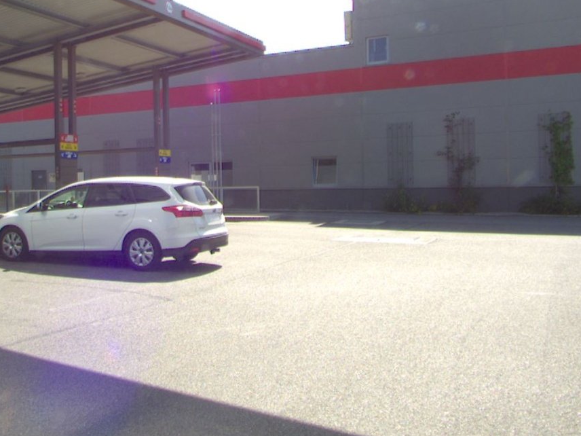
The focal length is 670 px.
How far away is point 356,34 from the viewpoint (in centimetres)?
2988

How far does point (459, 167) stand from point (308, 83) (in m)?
7.33

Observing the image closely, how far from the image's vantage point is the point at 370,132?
29.9m

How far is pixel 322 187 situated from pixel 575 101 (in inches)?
403

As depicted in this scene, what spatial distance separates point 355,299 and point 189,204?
3.18 meters

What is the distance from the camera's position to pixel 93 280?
9.50 meters

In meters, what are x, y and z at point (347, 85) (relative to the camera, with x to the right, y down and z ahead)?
(2.40, -5.61, 30.16)

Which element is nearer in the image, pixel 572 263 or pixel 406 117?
pixel 572 263

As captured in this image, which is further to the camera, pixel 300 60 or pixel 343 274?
pixel 300 60

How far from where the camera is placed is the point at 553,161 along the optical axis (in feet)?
90.4

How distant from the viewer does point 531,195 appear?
27.9m

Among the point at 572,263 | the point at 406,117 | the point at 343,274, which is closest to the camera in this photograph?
the point at 343,274

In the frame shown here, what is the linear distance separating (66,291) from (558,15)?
79.6ft

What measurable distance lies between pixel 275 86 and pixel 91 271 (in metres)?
22.2

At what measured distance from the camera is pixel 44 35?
20.3 metres

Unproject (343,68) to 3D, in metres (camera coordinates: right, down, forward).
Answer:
(2.22, -6.36, 30.18)

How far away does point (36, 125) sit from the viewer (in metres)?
36.5

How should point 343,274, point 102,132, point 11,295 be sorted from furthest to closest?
point 102,132 → point 343,274 → point 11,295

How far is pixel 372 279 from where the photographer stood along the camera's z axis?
10565 millimetres

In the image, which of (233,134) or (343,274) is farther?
(233,134)

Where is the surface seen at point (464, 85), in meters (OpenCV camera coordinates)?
(6.83, -5.18, 28.50)

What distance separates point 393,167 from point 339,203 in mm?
2746

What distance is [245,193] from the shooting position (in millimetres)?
32012
